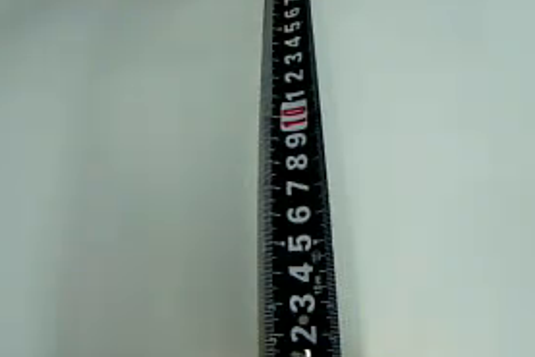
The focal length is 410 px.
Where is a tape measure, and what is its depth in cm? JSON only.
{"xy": [300, 338], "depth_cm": 11.5}
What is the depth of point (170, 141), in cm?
16.3
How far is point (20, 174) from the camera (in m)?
0.158
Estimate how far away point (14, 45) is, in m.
0.196
